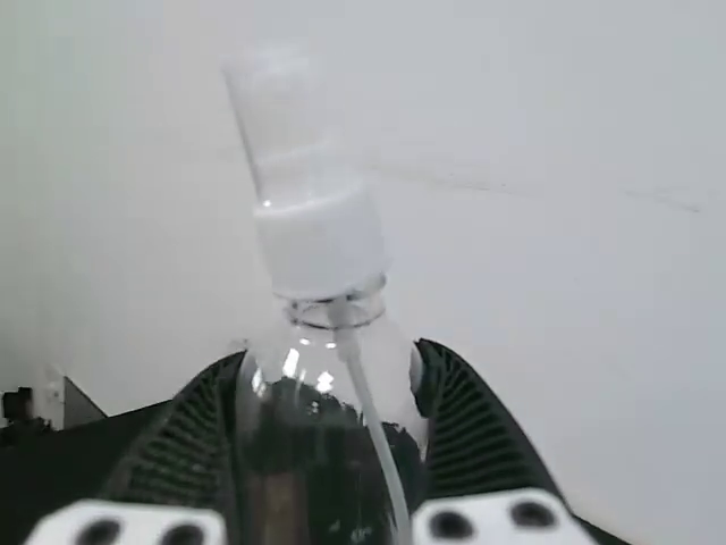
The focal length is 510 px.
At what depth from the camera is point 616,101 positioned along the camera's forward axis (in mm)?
329

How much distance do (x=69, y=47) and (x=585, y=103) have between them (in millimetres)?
724

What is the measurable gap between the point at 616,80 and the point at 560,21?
0.056 meters

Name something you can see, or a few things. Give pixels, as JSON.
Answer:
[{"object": "upright bottle", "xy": [323, 375]}]

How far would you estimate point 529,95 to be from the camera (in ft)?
1.184

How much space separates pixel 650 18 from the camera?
0.313m

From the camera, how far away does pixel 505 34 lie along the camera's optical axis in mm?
367

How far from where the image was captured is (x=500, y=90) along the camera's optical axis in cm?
37.3

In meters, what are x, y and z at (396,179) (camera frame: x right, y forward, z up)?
(0.034, 0.440, 0.075)

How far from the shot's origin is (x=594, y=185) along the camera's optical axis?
344 mm

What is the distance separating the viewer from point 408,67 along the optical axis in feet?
1.373

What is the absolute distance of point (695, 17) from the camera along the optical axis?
0.299 m

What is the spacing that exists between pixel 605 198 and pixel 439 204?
0.123 meters

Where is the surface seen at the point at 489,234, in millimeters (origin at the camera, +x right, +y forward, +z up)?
(102, 395, 25)

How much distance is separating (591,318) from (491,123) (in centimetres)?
15.7
